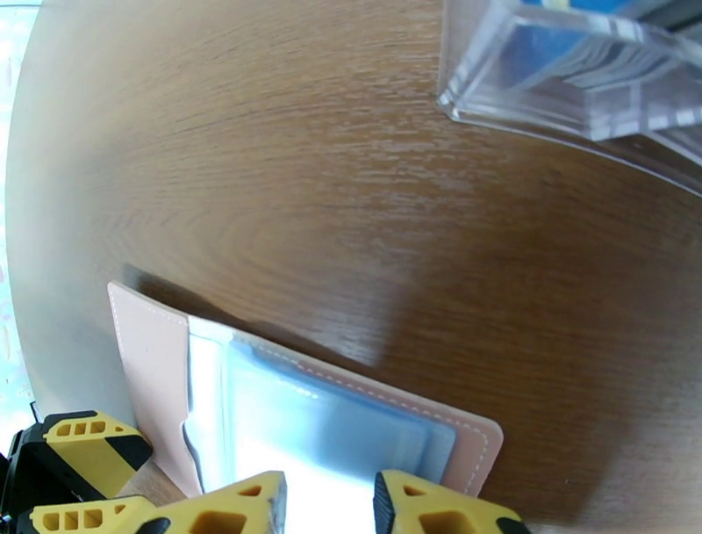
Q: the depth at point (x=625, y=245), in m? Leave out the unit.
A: 0.060
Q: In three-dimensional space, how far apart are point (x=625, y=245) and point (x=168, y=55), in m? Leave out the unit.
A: 0.161
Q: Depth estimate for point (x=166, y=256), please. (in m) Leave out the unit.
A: 0.127
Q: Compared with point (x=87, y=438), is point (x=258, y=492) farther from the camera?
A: nope
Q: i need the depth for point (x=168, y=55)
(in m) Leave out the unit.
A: 0.109
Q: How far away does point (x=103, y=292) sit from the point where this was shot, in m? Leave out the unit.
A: 0.163
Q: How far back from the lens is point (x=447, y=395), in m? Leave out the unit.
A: 0.087
